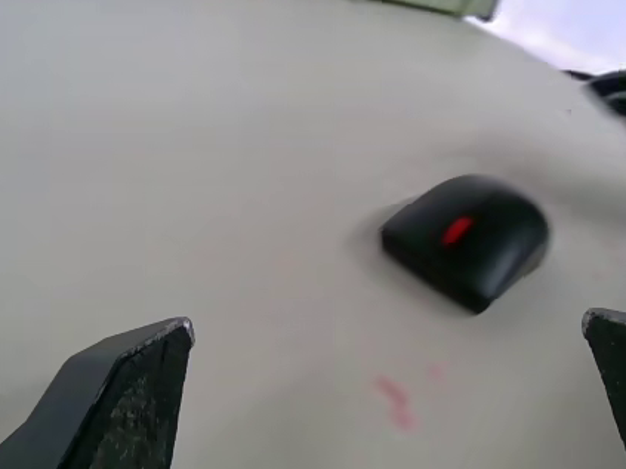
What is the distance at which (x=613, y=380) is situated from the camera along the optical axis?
0.301 feet

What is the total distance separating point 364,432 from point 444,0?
0.798 m

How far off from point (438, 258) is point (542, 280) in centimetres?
7.5

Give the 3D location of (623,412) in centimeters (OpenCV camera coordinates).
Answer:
(5.0, 2.8, 8.8)

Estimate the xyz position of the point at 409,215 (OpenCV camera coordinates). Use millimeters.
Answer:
(43, -8, 259)

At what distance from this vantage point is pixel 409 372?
195mm

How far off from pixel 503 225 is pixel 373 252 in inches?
2.28

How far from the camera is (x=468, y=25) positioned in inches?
35.89

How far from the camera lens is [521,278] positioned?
27.8 cm

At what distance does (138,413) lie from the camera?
76 millimetres

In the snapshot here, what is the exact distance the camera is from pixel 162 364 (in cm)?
8.7

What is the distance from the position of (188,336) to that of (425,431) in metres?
0.100

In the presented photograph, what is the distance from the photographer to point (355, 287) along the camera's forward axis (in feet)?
0.754

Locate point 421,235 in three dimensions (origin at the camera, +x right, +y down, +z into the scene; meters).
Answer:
(0.046, 0.001, 0.248)

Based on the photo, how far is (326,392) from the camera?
175 mm

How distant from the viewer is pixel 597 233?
1.150ft

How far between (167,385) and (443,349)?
0.142 meters

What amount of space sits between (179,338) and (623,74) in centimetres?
38.1
